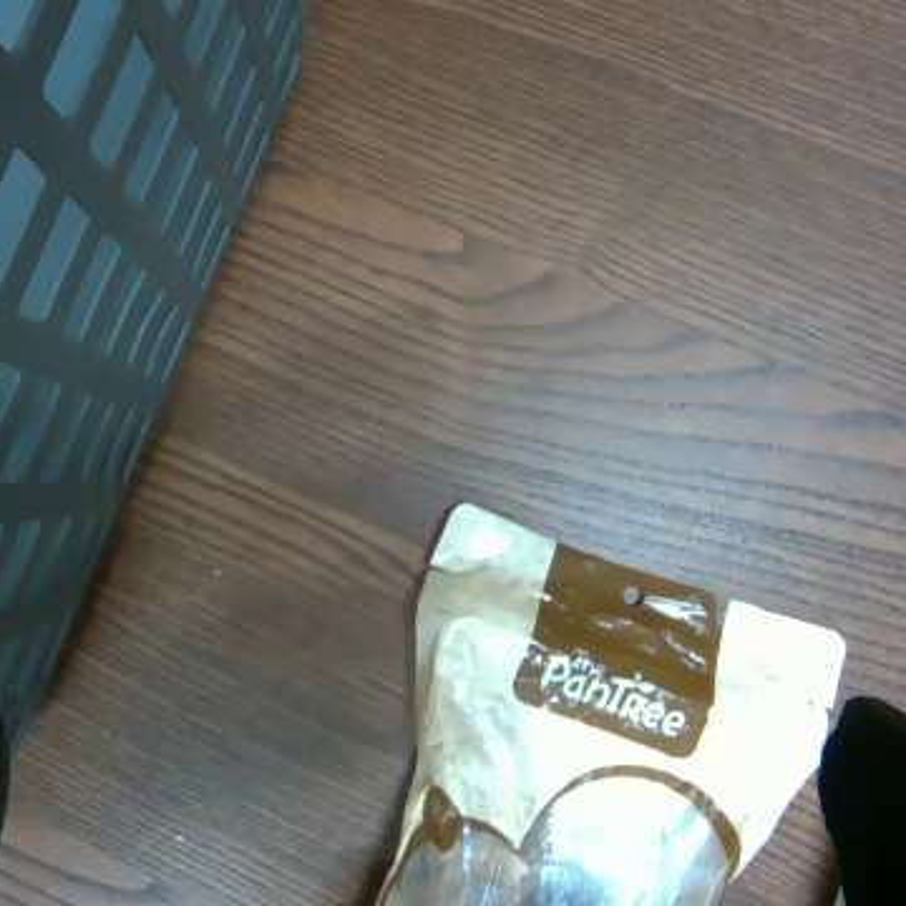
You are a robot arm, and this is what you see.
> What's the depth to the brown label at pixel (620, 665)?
302mm
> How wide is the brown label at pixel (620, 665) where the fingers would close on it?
69mm
